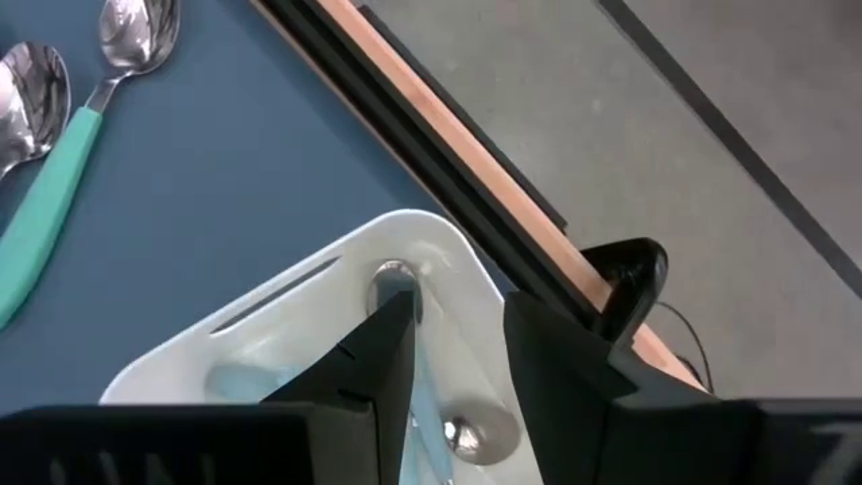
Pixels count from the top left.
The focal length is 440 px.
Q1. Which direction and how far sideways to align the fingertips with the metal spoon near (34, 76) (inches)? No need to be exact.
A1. Left by 8 in.

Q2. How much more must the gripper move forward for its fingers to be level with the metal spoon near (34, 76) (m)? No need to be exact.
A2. 0.13 m.

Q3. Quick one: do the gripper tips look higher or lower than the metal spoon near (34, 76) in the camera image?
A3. Lower.

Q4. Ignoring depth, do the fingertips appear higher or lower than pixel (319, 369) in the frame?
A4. Higher.

